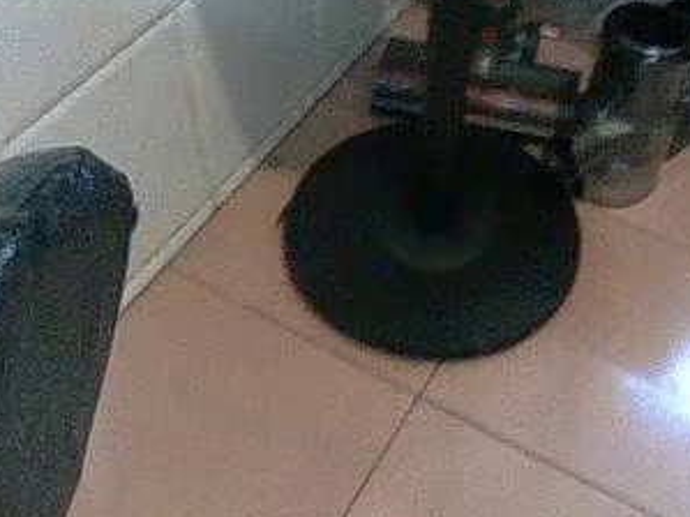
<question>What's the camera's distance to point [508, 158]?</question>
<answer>93.4 cm.</answer>
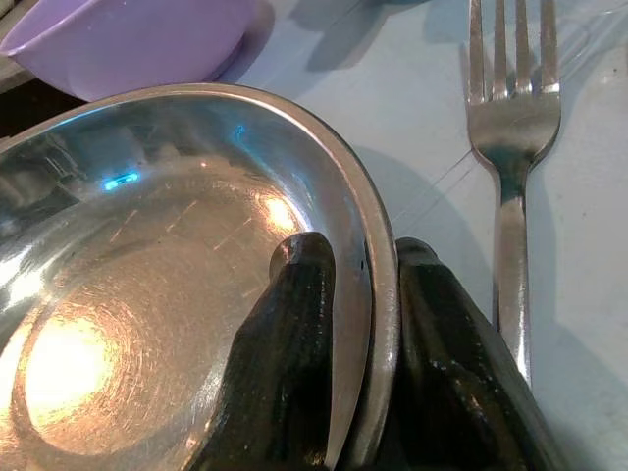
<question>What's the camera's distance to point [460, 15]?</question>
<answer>14.4 cm.</answer>
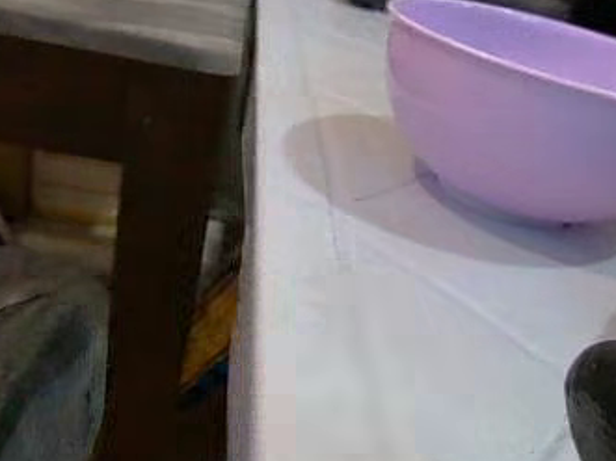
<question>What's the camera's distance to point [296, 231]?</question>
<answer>26.0 cm.</answer>
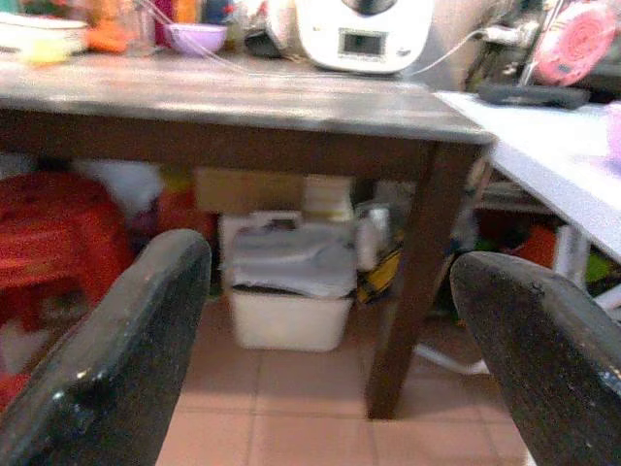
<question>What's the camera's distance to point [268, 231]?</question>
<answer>107.3 cm.</answer>
